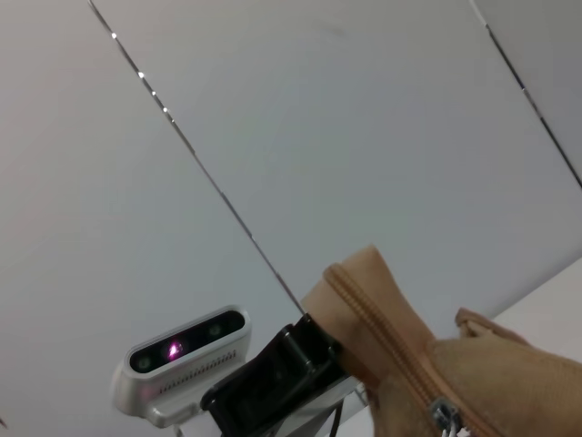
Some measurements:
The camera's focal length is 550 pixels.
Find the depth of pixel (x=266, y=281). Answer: 745 mm.
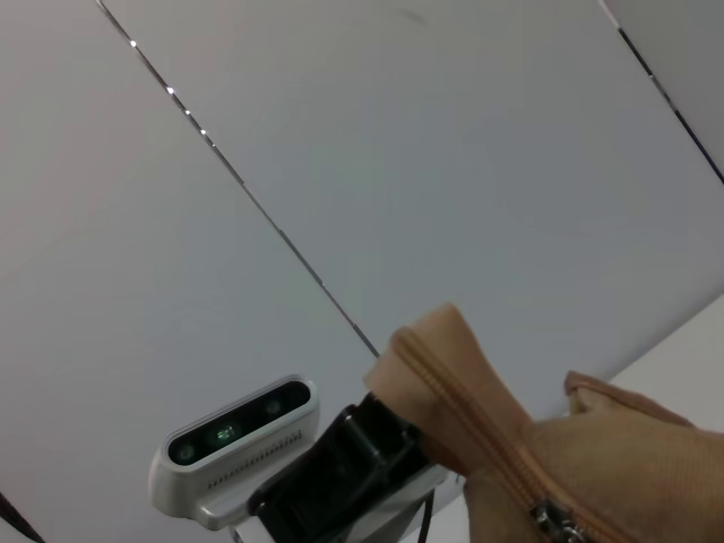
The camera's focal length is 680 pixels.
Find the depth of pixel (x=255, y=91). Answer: 695 mm.
